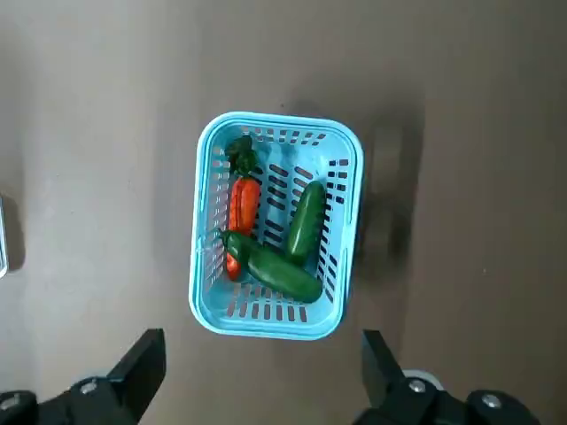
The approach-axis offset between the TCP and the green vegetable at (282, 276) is 33.8 centimeters.
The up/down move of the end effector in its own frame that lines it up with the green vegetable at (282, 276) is 7.6 centimeters down.
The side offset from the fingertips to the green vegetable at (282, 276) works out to 0.4 centimeters to the right.
